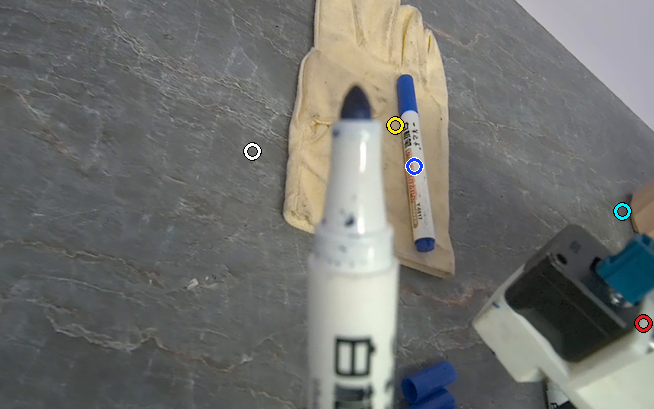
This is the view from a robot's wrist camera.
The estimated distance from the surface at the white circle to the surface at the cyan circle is 44.9 cm.
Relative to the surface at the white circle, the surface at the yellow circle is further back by 6.3 cm.
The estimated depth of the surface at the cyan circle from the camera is 45.1 cm.
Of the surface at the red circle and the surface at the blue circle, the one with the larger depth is the surface at the blue circle.
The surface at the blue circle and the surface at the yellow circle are 4.1 cm apart.
